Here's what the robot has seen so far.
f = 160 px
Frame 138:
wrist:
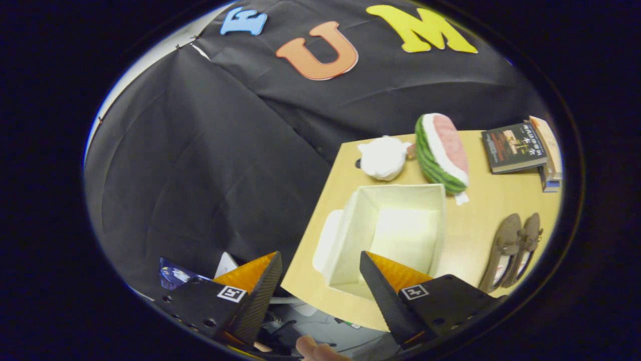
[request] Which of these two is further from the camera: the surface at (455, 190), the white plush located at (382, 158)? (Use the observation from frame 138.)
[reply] The white plush located at (382, 158)
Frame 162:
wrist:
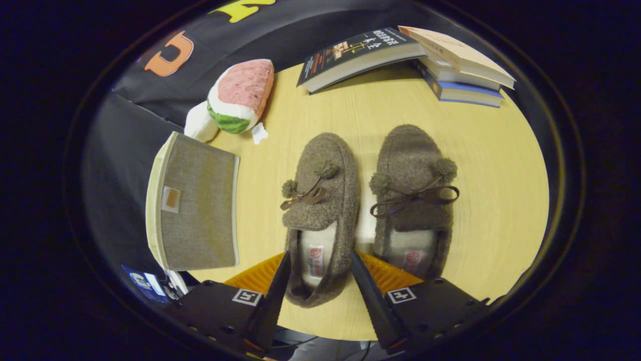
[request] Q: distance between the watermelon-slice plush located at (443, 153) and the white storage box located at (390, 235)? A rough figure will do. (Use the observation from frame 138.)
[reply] 289mm
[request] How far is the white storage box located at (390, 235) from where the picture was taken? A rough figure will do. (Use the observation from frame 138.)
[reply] 398mm
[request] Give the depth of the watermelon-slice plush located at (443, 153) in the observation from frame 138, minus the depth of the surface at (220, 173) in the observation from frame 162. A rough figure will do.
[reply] 43mm
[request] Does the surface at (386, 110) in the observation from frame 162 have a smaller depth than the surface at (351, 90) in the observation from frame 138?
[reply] Yep
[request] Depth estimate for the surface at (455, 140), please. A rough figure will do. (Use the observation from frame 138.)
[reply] 321mm
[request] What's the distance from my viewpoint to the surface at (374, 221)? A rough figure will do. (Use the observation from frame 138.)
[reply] 433mm
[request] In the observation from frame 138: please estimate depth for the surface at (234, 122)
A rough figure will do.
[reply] 674mm
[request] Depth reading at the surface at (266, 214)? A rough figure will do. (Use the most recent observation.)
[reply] 262mm
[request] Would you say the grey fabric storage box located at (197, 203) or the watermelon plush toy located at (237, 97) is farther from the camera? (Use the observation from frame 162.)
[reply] The watermelon plush toy
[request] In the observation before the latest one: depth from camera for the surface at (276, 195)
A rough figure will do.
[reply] 943mm
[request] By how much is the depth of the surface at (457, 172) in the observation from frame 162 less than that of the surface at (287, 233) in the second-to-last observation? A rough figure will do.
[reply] 887mm
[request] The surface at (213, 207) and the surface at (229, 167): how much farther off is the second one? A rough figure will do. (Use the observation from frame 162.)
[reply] 53mm
